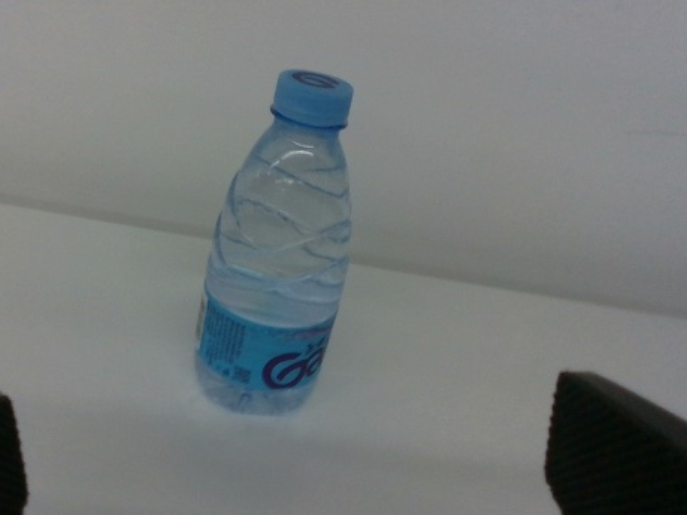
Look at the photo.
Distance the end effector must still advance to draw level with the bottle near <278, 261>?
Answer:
6.7 inches
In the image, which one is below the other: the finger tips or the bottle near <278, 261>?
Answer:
the finger tips
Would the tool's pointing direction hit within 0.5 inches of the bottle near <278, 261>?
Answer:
nope
